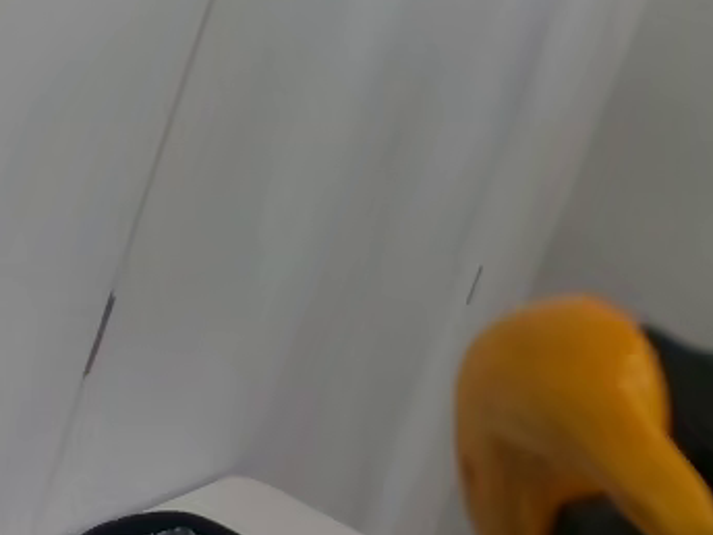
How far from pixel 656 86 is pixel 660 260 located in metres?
0.209

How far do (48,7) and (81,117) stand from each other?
2.36 inches

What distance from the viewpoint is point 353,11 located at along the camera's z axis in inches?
28.37

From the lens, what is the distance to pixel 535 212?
4.651 ft

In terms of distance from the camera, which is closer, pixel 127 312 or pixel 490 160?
pixel 127 312

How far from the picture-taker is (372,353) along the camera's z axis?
1.042 metres

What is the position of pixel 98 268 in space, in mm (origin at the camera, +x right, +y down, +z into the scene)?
(-118, 1, 573)

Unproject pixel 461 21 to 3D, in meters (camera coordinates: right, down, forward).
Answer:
(0.074, -0.175, 0.902)

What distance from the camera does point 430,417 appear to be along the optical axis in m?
1.338

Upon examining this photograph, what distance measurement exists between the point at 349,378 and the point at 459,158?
0.657ft

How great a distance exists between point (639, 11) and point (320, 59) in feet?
2.957

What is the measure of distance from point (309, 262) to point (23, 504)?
0.924ft

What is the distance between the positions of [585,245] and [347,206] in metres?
0.793

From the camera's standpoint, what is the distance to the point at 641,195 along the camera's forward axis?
1.562 metres

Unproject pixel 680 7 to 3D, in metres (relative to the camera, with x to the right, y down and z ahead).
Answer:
(0.382, -0.310, 1.541)

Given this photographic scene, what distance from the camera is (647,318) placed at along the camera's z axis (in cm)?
156.4

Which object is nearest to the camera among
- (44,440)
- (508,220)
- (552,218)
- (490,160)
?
(44,440)

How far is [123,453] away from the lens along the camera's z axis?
0.682 meters

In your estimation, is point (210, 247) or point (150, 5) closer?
point (150, 5)

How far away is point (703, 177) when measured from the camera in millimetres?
1539

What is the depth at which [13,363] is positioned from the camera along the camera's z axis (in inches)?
21.26

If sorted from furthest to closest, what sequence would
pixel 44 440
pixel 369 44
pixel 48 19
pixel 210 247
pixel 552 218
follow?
pixel 552 218, pixel 369 44, pixel 210 247, pixel 44 440, pixel 48 19

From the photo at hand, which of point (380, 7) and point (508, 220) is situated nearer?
point (380, 7)
